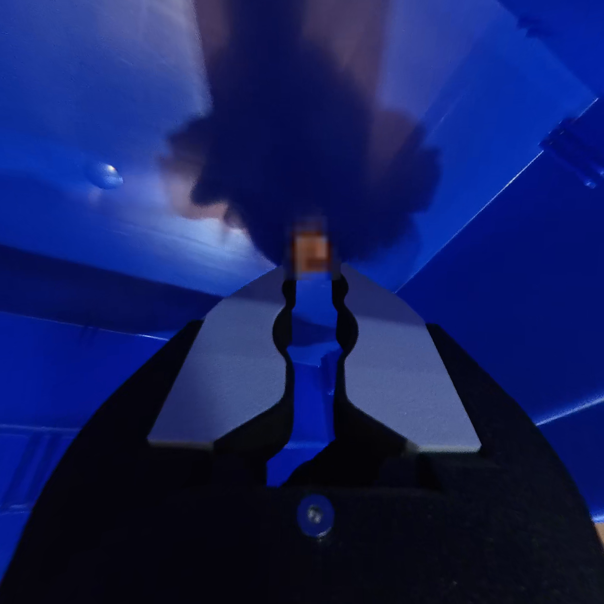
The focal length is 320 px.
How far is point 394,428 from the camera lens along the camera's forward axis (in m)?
0.067

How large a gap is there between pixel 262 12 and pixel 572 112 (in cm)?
10.1

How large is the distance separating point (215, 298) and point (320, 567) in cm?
12.9

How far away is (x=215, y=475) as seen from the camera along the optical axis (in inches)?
2.37

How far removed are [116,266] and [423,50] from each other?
5.34 inches

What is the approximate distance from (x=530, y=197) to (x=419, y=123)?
5.0cm

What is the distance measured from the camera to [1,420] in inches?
5.37

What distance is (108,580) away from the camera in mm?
46

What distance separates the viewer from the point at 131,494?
5.8cm

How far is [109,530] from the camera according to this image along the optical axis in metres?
0.054

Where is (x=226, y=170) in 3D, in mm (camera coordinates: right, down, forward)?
(-25, -45, 110)

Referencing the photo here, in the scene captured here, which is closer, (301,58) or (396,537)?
(396,537)

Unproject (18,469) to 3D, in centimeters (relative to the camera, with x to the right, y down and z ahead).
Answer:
(-10.7, 6.3, 13.2)

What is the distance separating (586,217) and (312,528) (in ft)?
0.373

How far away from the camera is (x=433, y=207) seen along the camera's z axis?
4.94 inches

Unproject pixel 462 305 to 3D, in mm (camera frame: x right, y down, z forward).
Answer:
(66, 1, 129)

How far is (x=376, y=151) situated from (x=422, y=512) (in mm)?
101

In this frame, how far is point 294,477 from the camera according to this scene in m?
0.105

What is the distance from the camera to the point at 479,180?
0.384 ft
